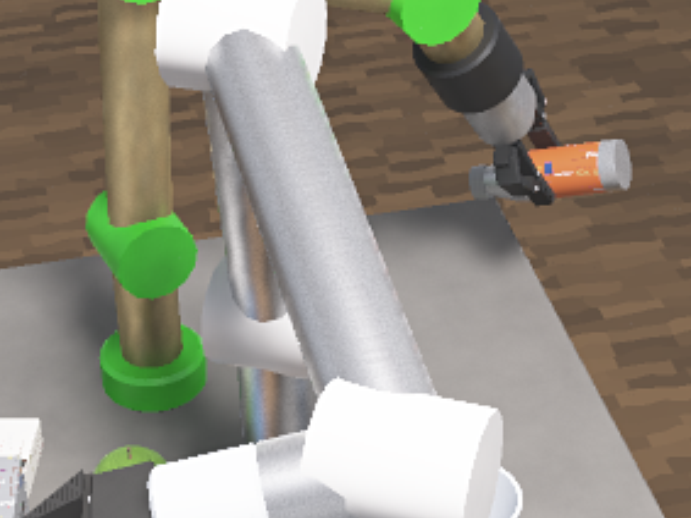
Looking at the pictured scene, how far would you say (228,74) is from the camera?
1.17 meters

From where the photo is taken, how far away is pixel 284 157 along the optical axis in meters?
1.11

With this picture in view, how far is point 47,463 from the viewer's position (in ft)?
5.06

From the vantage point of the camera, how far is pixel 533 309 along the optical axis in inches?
66.89

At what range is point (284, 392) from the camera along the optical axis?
1391 millimetres

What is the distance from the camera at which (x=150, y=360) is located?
1.58m

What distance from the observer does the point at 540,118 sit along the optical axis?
1679 mm

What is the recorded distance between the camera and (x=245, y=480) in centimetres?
98.0
